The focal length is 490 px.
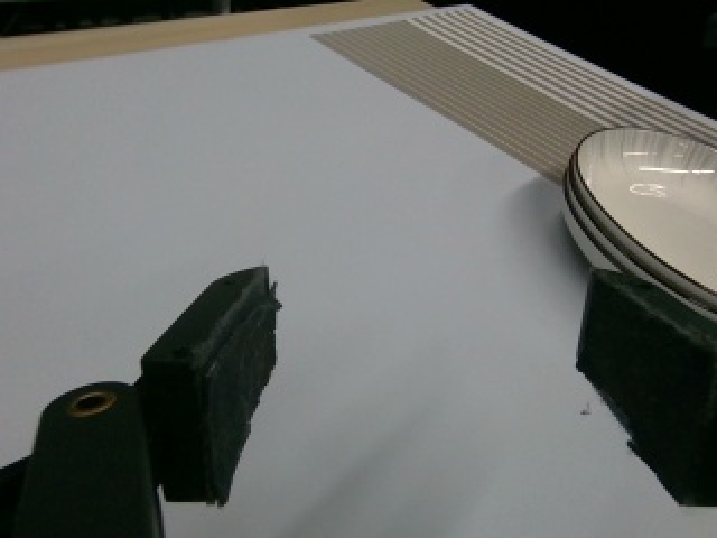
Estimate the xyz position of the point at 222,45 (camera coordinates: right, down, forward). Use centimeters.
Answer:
(-11.4, -18.9, 41.8)

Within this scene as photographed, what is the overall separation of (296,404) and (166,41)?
13.91 inches

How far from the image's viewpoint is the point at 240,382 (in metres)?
0.08

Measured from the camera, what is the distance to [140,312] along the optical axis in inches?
8.47

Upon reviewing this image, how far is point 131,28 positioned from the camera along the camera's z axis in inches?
16.44

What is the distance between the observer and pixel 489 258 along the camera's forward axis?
0.28 meters

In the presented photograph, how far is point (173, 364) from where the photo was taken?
6.8 centimetres

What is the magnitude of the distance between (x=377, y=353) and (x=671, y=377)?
6.14 inches

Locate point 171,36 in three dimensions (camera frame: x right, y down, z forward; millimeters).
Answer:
(-159, -198, 422)

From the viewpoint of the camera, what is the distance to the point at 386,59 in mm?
467

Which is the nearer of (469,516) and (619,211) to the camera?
(469,516)

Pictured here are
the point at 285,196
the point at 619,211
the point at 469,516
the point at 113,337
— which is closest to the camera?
the point at 469,516

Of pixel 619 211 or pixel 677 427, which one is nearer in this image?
pixel 677 427

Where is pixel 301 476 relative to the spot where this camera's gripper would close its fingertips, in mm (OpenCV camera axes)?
(-36, 68, 64)

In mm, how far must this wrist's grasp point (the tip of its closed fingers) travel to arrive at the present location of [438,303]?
140

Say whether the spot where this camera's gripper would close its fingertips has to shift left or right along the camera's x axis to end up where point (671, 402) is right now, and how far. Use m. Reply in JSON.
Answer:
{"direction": "right", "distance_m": 0.033}

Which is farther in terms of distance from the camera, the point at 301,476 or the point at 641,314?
the point at 301,476

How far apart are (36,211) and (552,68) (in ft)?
1.71

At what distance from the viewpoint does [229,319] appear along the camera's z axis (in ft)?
0.26

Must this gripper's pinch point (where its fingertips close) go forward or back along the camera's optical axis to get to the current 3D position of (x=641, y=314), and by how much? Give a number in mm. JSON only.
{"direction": "back", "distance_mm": 33}

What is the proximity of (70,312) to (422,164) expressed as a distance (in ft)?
0.76

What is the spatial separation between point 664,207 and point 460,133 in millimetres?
159

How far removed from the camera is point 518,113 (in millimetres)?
438

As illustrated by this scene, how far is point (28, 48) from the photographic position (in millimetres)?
361

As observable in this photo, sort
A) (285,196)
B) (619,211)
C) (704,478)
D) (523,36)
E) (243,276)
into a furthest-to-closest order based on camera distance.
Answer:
1. (523,36)
2. (619,211)
3. (285,196)
4. (243,276)
5. (704,478)

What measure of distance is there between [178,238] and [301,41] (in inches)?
11.40

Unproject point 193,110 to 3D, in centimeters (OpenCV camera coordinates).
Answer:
(-11.2, -10.8, 33.8)
